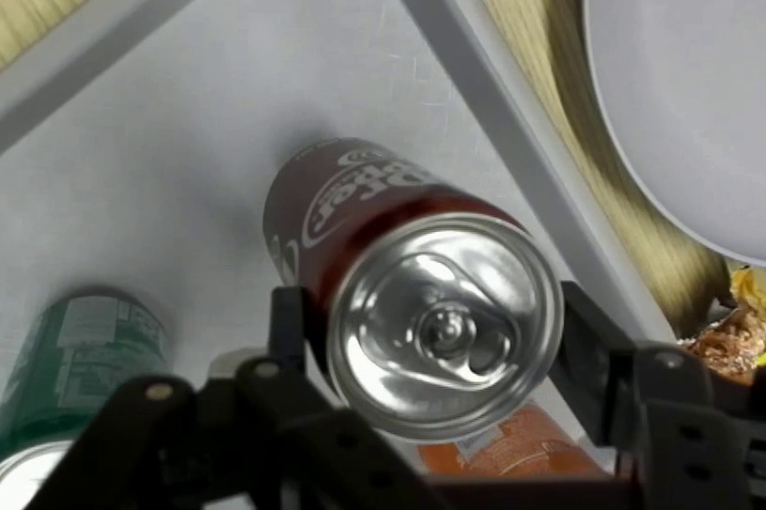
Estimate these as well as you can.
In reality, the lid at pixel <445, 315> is 2.1 inches wide.
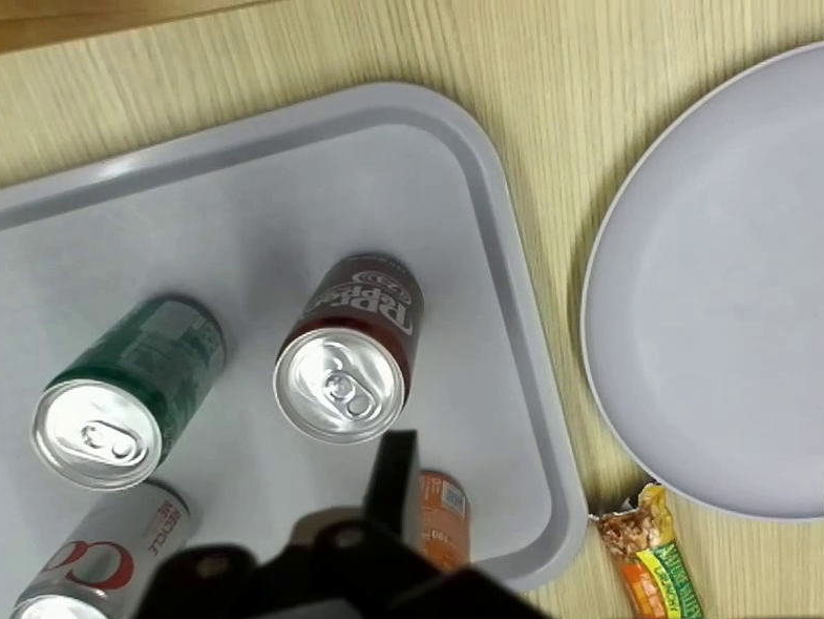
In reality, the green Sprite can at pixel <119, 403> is 2.2 inches wide.
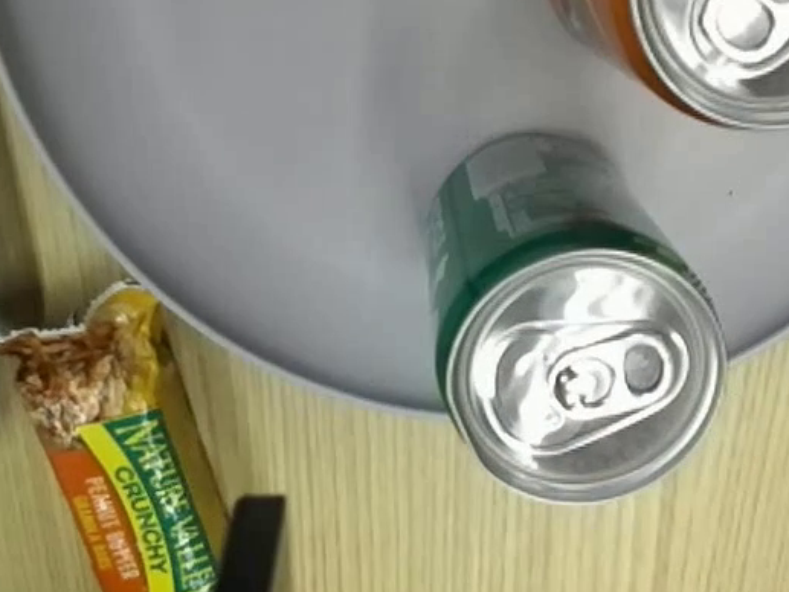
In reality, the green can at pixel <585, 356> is 2.1 inches wide.
